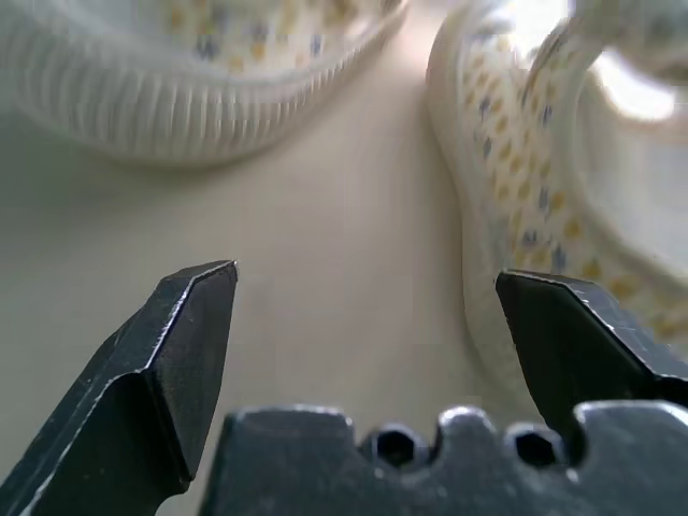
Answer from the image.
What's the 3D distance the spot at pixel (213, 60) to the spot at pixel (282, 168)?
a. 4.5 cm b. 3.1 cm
a. 4.5 cm
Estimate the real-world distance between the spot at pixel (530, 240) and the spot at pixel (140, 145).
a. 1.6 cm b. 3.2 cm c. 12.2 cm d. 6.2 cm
c. 12.2 cm
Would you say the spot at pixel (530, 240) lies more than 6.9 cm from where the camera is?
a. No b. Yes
b. Yes
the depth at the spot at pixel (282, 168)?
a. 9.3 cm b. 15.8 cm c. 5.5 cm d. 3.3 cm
b. 15.8 cm
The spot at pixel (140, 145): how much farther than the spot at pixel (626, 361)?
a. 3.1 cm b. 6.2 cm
b. 6.2 cm
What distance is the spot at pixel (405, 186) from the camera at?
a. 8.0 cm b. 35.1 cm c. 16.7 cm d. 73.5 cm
c. 16.7 cm
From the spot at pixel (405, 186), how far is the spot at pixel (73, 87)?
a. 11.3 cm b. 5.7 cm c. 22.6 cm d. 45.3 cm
a. 11.3 cm
